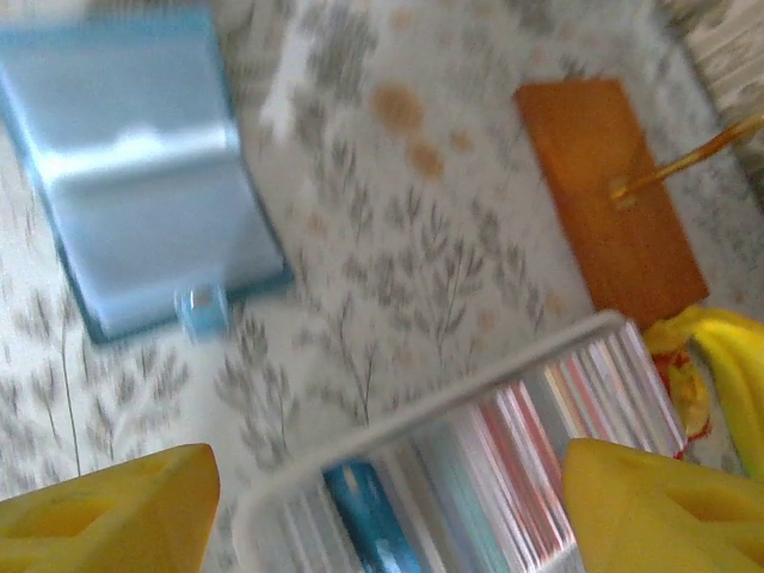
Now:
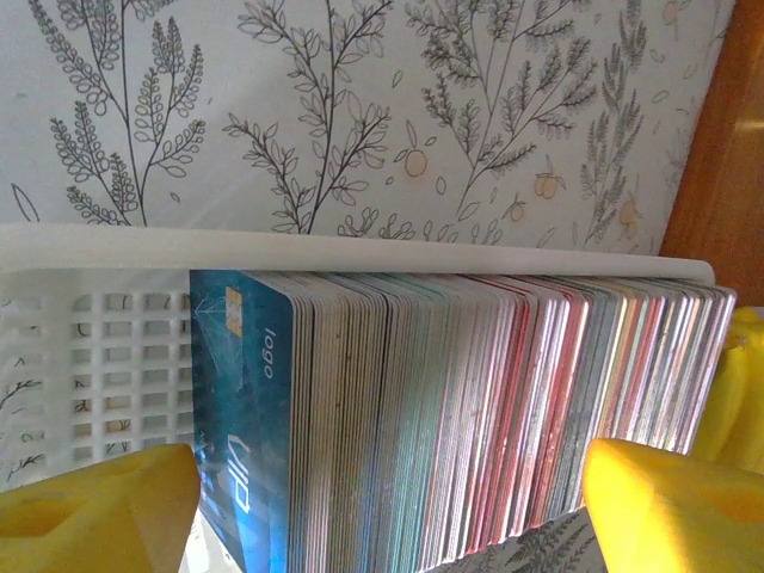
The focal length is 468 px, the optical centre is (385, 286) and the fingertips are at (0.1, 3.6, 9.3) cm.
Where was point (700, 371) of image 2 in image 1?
[642, 379]
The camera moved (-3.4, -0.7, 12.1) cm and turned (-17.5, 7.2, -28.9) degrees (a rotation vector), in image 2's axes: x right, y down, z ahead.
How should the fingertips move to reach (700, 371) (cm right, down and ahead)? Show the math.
In image 1: (642, 379)
Lens distortion: small
Corrected for the turn = (642, 379) rotated by (17.5, -7.2, 28.9) degrees = (527, 327)
Disparity in x = 527 − 700 = -173 px
Pixels from centre = 527 − 385 = 142 px
Depth = (focal length × move right − pixels from centre × move ahead) ÷ disparity = (468 × (-3.4) − 142 × 12.1) ÷ (-173) = (-1591.2 − 1718.2) ÷ (-173) = -3309.4 ÷ (-173) = 19.1 cm
Right of the camera ≈ 13.0 cm
Down from the camera ≈ 3.6 cm
From the fingertips = (right, down, depth) − fingertips = (13.0, 3.6, 19.1) − (0.1, 3.6, 9.3) = (12.9, 0.0, 9.8) cm
Between the fingers? no
